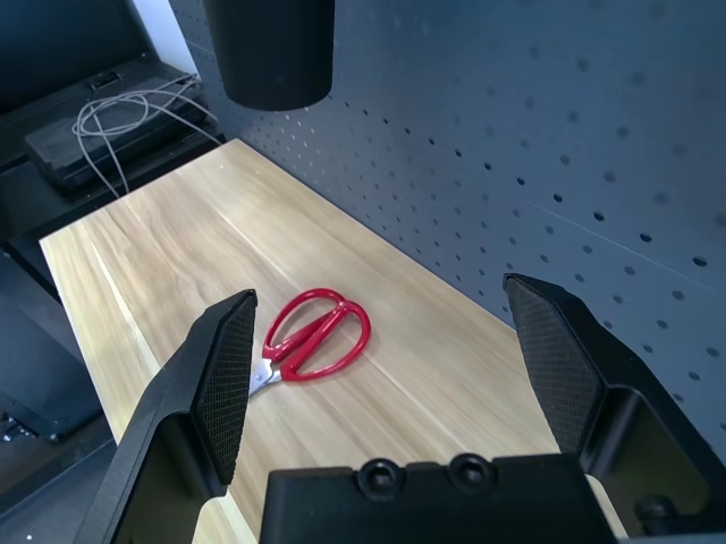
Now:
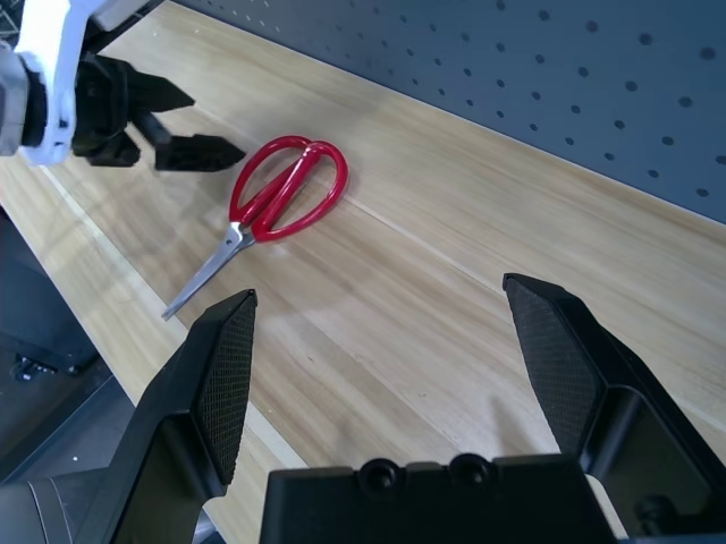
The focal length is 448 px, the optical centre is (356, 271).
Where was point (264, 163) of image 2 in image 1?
[301, 308]
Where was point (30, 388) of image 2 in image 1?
[5, 449]
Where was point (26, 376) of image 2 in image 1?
[7, 437]
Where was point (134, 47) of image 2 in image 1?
[202, 173]
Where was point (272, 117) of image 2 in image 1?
[312, 265]
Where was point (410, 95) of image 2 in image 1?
[432, 271]
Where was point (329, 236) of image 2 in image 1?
[347, 389]
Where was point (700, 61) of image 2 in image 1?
[660, 328]
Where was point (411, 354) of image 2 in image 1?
hidden
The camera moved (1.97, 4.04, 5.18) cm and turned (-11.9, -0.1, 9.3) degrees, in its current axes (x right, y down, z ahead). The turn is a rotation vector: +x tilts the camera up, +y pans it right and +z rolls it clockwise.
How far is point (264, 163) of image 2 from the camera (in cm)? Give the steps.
Match in image 1: (301, 308)
Lens distortion: small
Without the rotation = (301, 308) rotated by (11.9, 0.1, -9.3) degrees = (301, 223)
Parallax in y = 223 - 163 = 60 px
Pixels from centre = 223 - 271 = -48 px
Depth = (focal length * move down - pixels from centre * move ahead) / parallax = (448 * 4.04 - (-48) * 5.18) / 60 = (1809.92 - (-248.64)) / 60 = 2058.56 / 60 = 34.3 cm
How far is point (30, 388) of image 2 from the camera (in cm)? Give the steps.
Match in image 1: (5, 449)
Lens distortion: small
Without the rotation = (5, 449) rotated by (11.9, 0.1, -9.3) degrees = (54, 398)
Parallax in x = 54 - 30 = 24 px
Pixels from centre = 54 - 356 = -302 px
Depth = (focal length * move right - pixels from centre * move ahead) / parallax = (448 * 1.97 - (-302) * 5.18) / 24 = (882.56 - (-1564.36)) / 24 = 2446.92 / 24 = 102.0 cm
